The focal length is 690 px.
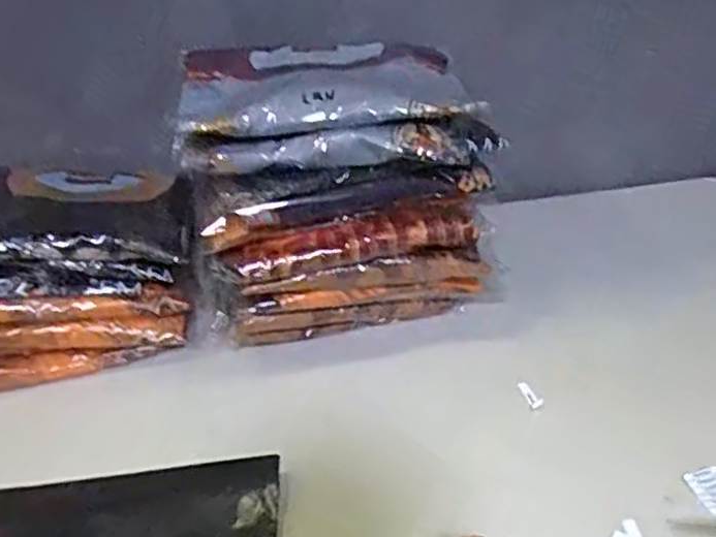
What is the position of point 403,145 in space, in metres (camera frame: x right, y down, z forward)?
(0.033, -0.091, 0.509)

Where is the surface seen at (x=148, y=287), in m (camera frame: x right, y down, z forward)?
(-0.182, 0.017, 0.601)

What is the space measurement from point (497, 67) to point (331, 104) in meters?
0.33

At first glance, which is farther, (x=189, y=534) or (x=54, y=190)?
(x=54, y=190)

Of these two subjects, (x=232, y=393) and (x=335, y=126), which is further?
(x=232, y=393)

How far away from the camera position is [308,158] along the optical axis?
0.51 meters

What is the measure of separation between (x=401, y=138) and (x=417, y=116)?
22mm

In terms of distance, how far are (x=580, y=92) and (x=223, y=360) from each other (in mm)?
470

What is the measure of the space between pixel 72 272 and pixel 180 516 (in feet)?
0.78

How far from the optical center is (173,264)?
58.6 cm

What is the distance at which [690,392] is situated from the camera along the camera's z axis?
24.15 inches

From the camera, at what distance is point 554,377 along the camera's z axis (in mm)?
640

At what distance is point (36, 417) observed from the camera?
1.961 ft

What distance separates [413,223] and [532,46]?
0.31 meters

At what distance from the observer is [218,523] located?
0.45 meters

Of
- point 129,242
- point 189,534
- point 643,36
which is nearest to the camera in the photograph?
point 189,534

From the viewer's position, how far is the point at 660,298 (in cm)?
67.3

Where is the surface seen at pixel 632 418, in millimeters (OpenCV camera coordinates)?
(244, 133, 616)

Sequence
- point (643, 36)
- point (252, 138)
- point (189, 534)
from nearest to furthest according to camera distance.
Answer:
point (189, 534)
point (252, 138)
point (643, 36)

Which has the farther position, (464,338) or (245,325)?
(464,338)

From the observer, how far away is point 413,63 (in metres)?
0.59

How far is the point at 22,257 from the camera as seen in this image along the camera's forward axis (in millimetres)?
563

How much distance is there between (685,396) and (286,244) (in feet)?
1.23
